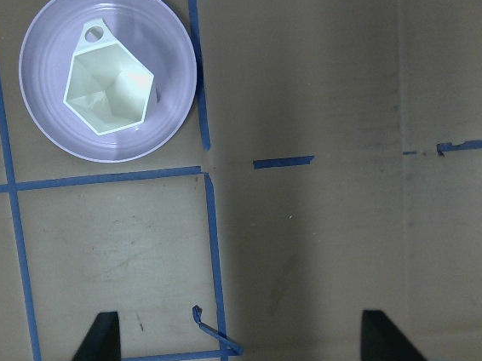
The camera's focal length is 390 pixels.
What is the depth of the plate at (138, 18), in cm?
44.1
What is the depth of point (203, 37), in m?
0.461
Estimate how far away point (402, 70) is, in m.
0.467
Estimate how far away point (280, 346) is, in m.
0.508
